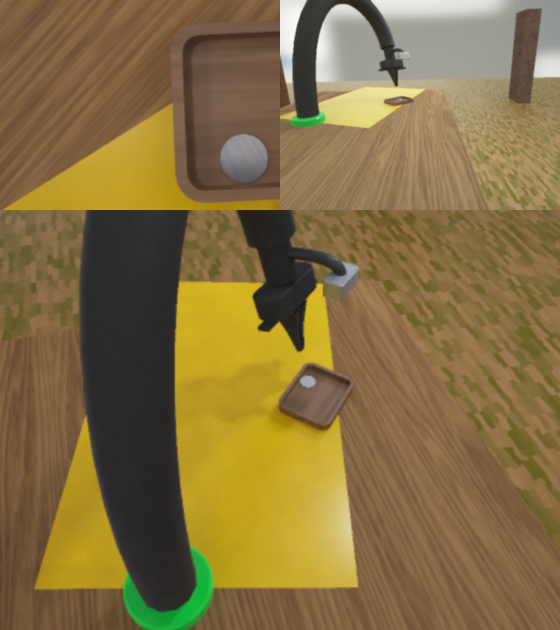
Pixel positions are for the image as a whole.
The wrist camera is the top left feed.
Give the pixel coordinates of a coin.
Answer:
(243, 158)

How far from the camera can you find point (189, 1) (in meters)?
0.158

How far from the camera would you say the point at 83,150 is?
0.547ft

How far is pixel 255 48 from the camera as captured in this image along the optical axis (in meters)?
0.148

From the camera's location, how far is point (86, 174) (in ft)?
0.544

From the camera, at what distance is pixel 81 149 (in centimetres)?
16.7

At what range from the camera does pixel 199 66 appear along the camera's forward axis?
15.3cm

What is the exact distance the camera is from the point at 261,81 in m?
0.147
